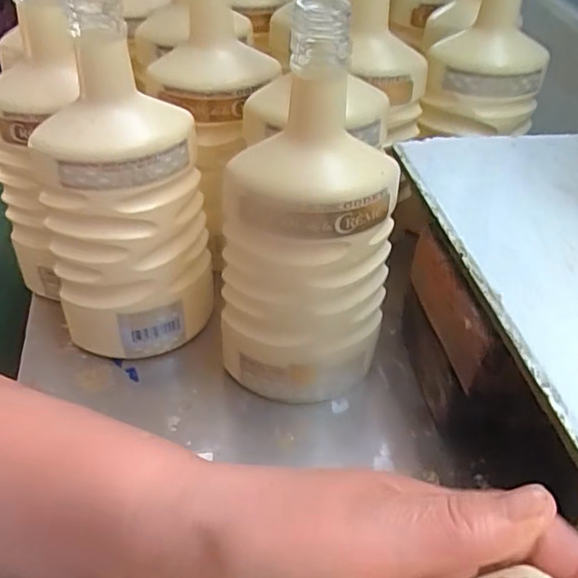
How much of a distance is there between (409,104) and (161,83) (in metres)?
0.188

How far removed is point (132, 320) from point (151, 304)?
0.059 ft

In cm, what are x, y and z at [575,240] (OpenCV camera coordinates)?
(17.9, -3.1, 36.7)

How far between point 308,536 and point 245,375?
24.5cm

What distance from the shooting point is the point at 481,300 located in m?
0.335

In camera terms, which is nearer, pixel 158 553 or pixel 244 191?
pixel 158 553

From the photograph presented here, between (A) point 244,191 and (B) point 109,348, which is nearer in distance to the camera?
(A) point 244,191

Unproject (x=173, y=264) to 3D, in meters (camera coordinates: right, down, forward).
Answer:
(-0.079, -0.017, 0.403)

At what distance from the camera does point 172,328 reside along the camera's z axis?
439 millimetres

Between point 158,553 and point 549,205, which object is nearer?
point 158,553

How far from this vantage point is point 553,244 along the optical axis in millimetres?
365

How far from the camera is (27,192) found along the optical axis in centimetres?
41.3

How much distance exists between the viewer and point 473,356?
341 mm

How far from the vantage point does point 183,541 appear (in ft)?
0.638

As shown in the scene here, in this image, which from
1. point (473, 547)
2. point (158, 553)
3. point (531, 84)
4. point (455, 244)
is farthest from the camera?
point (531, 84)

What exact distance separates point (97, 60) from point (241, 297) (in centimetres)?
16.0

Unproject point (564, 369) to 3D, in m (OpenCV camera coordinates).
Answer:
(0.136, 0.040, 0.290)

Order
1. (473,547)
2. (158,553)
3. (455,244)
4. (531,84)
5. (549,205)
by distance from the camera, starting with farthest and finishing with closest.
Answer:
(531,84)
(549,205)
(455,244)
(158,553)
(473,547)

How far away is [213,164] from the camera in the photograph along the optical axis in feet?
1.477

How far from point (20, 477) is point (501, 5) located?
44.8 cm

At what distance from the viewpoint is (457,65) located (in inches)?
18.11

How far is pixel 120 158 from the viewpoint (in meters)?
0.339

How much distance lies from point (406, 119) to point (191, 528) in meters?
0.372
